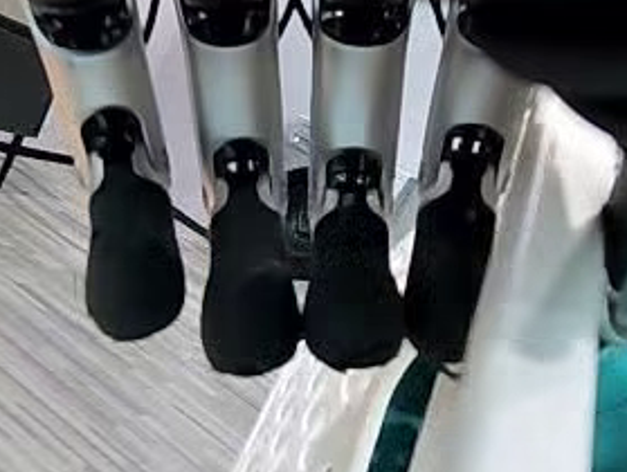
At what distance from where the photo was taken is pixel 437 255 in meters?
0.101

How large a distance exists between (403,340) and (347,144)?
31 millimetres

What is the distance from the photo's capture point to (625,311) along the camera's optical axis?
0.095m

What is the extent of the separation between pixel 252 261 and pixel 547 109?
0.169 feet

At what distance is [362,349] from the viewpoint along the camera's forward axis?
0.097 meters

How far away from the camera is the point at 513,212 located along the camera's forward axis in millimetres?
101

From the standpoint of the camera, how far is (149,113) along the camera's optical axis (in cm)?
11.2

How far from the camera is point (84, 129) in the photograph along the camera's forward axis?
0.109 m

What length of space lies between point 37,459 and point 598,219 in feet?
4.408

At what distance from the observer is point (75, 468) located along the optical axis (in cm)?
128.1

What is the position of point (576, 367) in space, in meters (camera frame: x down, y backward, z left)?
(0.015, -0.082, -0.031)

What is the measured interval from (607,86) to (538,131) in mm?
42

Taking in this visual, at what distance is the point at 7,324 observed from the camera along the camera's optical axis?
166.0 cm

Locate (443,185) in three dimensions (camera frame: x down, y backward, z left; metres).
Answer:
(-0.007, -0.105, -0.019)

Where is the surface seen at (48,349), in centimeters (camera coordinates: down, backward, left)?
(27.0, -164.7, 62.7)

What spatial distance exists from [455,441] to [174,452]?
1510 millimetres

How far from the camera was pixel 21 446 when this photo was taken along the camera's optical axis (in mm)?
1270

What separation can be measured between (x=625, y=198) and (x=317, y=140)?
0.045 m
